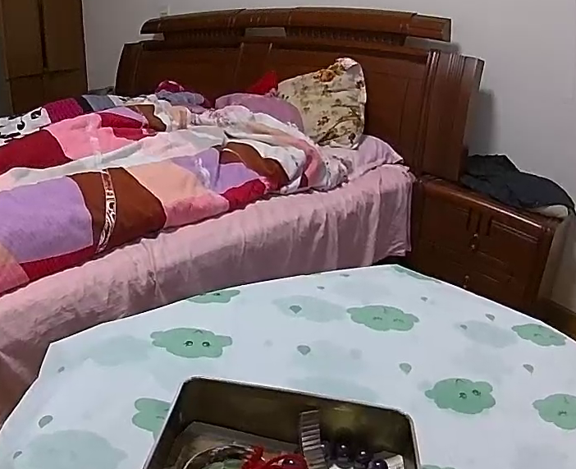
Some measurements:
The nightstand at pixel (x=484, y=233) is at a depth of 5.3 feet.
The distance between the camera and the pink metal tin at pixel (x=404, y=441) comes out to 1.0 feet.
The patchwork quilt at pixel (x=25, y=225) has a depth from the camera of 2.7 feet.
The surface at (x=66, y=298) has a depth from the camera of 2.6 feet.
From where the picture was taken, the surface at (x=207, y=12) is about 8.4 feet away.
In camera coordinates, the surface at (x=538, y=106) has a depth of 5.7 feet.
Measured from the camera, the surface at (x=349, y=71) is 6.2 feet away.
